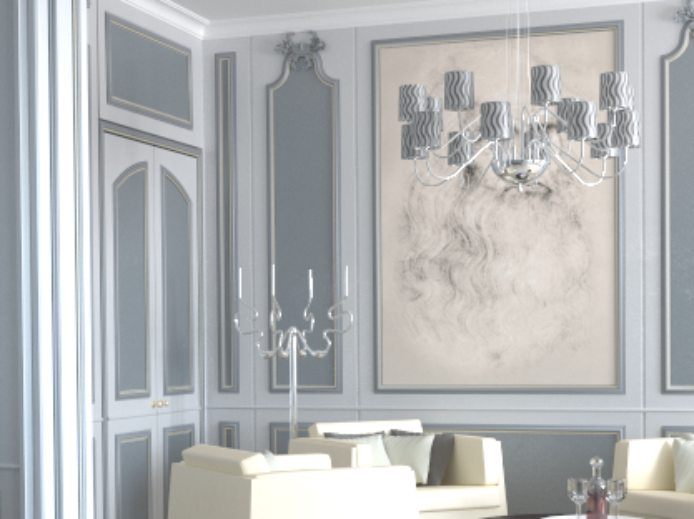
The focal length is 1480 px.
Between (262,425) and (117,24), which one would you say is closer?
(117,24)

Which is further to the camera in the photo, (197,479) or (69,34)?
(197,479)

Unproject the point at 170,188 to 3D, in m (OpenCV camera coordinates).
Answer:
(-0.92, -0.36, 7.67)

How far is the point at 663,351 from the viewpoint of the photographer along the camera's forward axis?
24.0 feet

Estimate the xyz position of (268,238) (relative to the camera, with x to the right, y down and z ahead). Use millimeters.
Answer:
(-422, -109, 7945)

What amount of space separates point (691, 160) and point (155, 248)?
268 centimetres

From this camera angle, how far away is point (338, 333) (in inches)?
307

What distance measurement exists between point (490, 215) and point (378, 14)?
1.21m

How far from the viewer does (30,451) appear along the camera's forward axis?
427 cm

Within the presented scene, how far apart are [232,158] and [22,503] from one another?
399 cm

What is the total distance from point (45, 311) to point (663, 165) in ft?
12.9

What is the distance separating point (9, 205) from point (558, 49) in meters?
3.92

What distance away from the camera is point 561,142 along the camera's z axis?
7.51 meters

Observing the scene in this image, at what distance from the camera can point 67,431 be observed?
4402mm

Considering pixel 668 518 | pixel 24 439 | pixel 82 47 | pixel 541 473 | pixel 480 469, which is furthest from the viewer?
pixel 541 473

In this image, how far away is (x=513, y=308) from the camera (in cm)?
753

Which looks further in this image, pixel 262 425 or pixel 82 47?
pixel 262 425

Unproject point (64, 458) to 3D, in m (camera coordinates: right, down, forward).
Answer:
(-0.85, 0.60, 4.37)

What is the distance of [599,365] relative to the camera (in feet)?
24.2

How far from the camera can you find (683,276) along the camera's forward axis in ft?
23.9

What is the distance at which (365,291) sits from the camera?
25.5 feet

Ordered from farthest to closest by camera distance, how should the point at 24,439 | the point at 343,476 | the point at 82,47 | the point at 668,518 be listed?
1. the point at 668,518
2. the point at 343,476
3. the point at 82,47
4. the point at 24,439

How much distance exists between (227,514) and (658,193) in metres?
3.11
